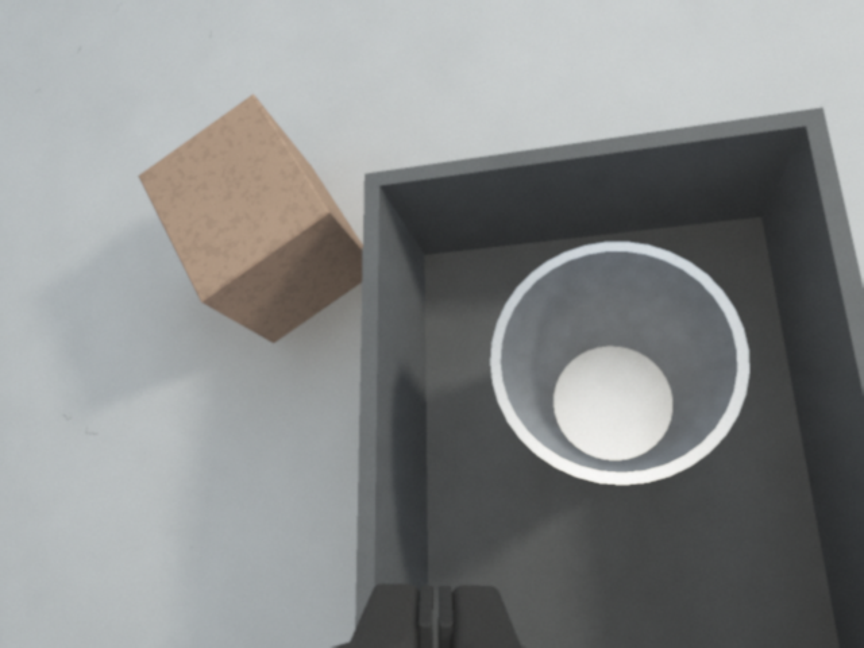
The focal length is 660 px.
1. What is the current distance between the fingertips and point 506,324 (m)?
0.106 m from the fingertips.
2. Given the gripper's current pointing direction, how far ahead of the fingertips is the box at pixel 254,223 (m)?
0.147 m in the pointing direction.
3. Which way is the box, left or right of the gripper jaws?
I'm going with left.
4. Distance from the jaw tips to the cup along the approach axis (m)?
That'd be 0.150 m.
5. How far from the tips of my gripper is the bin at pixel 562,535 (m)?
My estimate: 0.149 m.
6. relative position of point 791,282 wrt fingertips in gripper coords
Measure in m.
0.130 m right, 0.065 m up and 0.127 m forward in the gripper frame.
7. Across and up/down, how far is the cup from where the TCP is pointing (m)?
Translate 0.074 m right and 0.033 m up.
